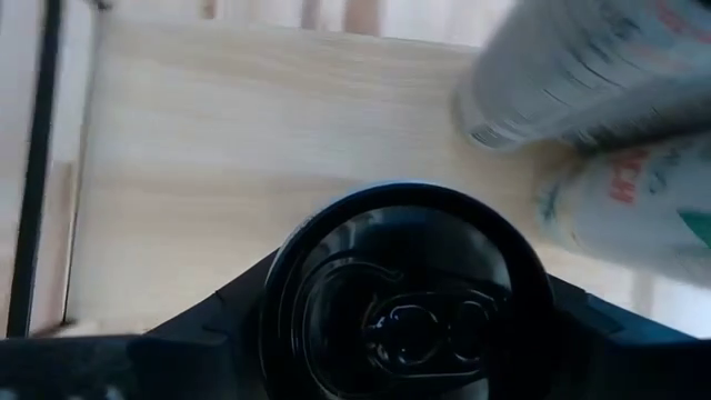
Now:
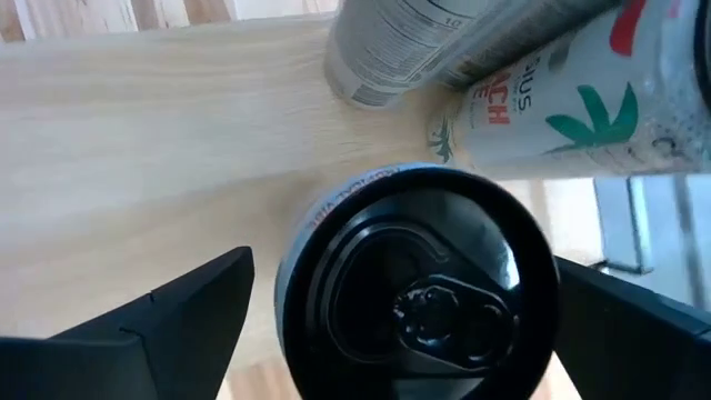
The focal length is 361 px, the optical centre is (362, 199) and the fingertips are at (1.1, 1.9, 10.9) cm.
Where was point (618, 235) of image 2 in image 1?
out of view
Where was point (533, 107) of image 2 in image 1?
[668, 194]
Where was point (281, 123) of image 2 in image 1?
[395, 138]
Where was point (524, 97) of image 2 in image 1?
[660, 180]
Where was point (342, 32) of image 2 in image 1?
[480, 71]
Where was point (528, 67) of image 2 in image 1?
[674, 150]
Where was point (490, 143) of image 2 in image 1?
[604, 218]
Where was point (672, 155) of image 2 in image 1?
out of view
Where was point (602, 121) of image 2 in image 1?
out of view
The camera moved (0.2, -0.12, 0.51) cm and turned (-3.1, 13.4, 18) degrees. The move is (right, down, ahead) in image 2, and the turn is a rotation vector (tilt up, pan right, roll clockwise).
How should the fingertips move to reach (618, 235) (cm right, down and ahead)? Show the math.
In image 1: out of view, so can't triangulate
Estimated depth ≈ 24.9 cm
Right of the camera = (x - centre x) × depth / focal length = (618 - 362) × 24.9 / 361 = 17.7 cm
Down from the camera = (y - centre y) × depth / focal length = (235 - 199) × 24.9 / 361 = 2.5 cm
Offset = (right, down, depth) - fingertips = (17.7, 2.5, 24.9) - (1.1, 1.9, 10.9) = (16.6, 0.6, 14.0) cm
Between the fingers? no
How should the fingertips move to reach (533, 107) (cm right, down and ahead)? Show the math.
In image 1: (668, 194)
Lens distortion: small
Corrected for the turn = (668, 194) rotated by (3.1, -13.4, -18) degrees = (532, 107)
Parallax in x = 532 - 533 = -1 px, too small to triangulate
Estimated depth ≈ 12.9 cm
Right of the camera = (x - centre x) × depth / focal length = (533 - 362) × 12.9 / 361 = 6.1 cm
Down from the camera = (y - centre y) × depth / focal length = (107 - 199) × 12.9 / 361 = -3.3 cm
Offset = (right, down, depth) - fingertips = (6.1, -3.3, 12.9) - (1.1, 1.9, 10.9) = (5.0, -5.2, 2.0) cm
Between the fingers? no
